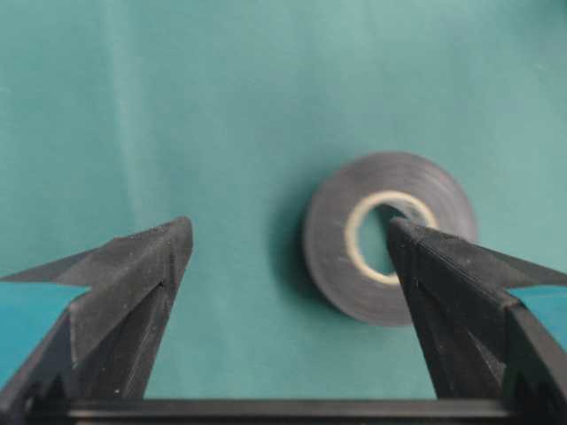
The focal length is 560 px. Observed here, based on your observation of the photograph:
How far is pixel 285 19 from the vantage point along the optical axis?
0.829 ft

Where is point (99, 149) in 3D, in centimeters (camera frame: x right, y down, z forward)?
(-7.3, -2.5, 23.5)

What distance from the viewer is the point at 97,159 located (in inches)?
9.21

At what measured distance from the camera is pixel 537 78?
263 millimetres

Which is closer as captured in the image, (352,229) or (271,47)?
(352,229)

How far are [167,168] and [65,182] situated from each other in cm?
4.2

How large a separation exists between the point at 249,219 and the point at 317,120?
5.3 centimetres

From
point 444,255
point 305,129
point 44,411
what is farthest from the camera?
point 305,129

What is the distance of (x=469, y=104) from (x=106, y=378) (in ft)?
0.661

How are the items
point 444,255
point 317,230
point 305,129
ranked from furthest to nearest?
point 305,129 > point 317,230 > point 444,255

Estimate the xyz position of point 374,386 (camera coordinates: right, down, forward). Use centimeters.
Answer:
(4.2, 7.4, 23.4)

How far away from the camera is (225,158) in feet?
0.790

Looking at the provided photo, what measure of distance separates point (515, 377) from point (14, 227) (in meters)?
0.199

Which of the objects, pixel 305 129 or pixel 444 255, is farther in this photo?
pixel 305 129

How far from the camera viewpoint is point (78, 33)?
9.47 inches

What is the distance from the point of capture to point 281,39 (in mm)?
251

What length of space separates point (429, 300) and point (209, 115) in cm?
13.8

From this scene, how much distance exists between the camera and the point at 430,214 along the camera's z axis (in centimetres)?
22.7

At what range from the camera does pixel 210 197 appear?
23.8cm

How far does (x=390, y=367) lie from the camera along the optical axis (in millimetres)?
236

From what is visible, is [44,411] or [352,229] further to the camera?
[352,229]

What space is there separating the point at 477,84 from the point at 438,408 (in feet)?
0.703

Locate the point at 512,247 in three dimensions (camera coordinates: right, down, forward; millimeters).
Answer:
(106, 17, 250)
